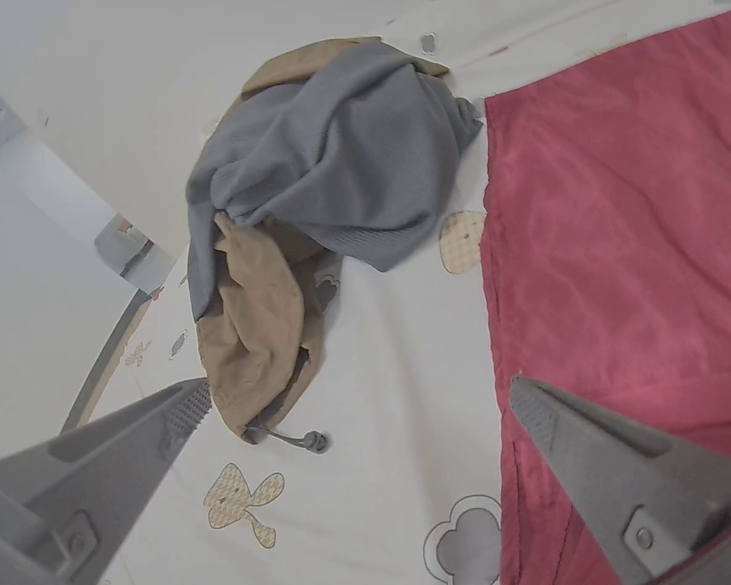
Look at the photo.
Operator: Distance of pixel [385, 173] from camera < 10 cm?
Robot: No.
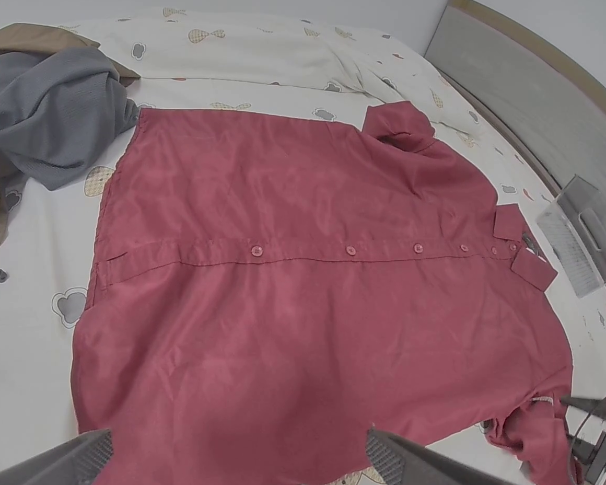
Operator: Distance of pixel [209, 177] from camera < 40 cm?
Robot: Yes.
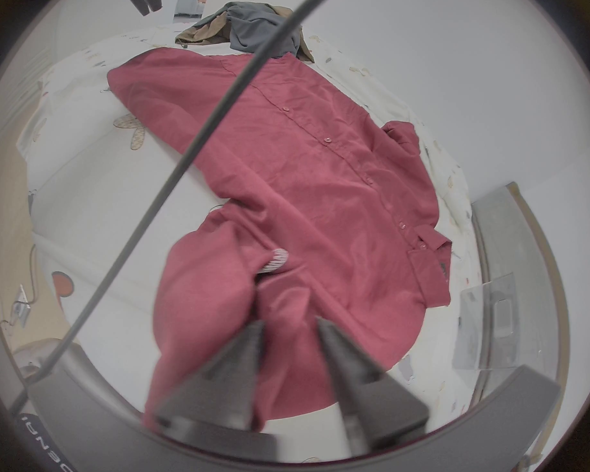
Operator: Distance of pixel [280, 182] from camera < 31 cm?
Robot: Yes.
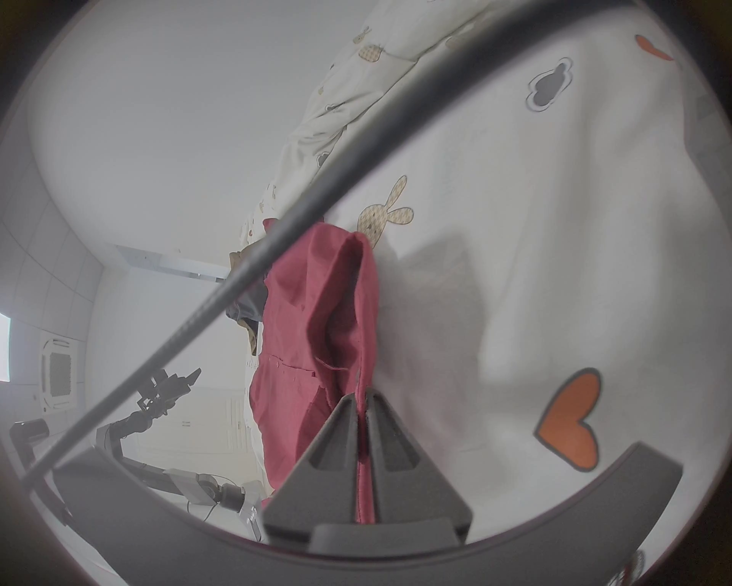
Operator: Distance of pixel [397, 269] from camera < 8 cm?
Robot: No.
